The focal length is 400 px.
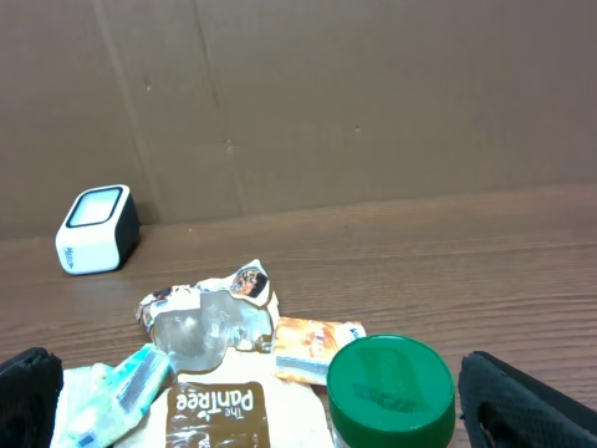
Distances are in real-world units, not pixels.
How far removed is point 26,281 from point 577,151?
31.33 inches

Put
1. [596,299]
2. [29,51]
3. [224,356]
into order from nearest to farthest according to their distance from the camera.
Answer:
1. [224,356]
2. [596,299]
3. [29,51]

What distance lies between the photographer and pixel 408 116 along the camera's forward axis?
0.568 m

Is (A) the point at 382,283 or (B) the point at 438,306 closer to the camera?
(B) the point at 438,306

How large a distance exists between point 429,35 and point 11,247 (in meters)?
0.756

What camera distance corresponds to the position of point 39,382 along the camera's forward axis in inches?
3.24

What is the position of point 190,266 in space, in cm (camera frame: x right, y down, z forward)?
(-14.4, 5.7, 52.9)

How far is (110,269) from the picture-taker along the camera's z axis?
54.1 centimetres

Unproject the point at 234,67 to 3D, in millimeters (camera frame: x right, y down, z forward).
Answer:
(-90, -218, 556)

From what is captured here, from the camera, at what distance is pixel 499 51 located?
1.717 ft

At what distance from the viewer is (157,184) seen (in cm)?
64.9

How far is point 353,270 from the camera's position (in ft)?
1.534

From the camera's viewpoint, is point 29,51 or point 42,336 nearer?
point 42,336

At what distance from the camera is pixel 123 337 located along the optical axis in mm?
411

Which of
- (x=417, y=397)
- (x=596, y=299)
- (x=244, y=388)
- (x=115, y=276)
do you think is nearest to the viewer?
(x=417, y=397)

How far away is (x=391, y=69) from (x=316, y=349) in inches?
15.43

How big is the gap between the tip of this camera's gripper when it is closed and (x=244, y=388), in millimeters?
217

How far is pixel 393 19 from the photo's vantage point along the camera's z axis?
0.515m

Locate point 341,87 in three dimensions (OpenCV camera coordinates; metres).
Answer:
(0.058, -0.187, 0.557)

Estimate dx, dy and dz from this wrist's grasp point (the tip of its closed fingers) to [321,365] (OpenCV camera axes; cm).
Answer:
(2.4, 7.2, 21.1)

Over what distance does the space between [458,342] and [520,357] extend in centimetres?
4.5

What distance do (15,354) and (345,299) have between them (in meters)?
0.360

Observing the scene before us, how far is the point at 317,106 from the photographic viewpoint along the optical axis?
571 millimetres

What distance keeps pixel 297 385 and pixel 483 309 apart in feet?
0.619

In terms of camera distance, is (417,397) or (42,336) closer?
(417,397)

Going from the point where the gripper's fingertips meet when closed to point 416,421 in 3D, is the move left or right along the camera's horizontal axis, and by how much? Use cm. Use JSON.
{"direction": "right", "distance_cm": 6.3}

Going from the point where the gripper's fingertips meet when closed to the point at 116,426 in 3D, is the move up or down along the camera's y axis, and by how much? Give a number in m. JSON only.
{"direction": "down", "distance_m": 0.100}
